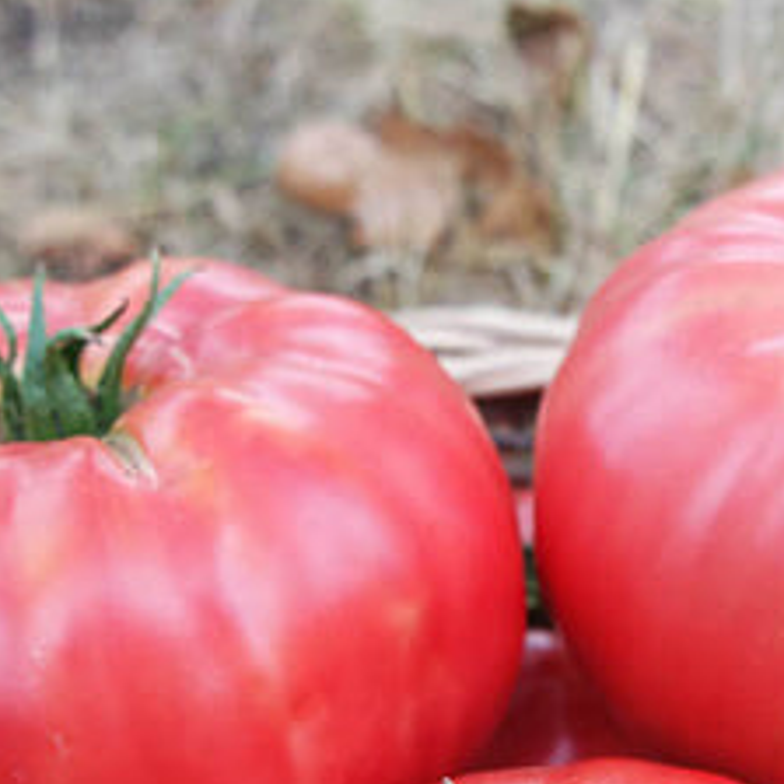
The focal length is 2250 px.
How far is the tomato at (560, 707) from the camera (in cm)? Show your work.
Edges: (483, 753), (641, 752)
Physical span ≈ 2.3 cm
Apparent span = √((641 − 483)² + (753 − 752)²) = 158 px
Distance from the camera = focal length × physical span ÷ apparent span = 2250 × 2.3 ÷ 158 = 32.8 cm
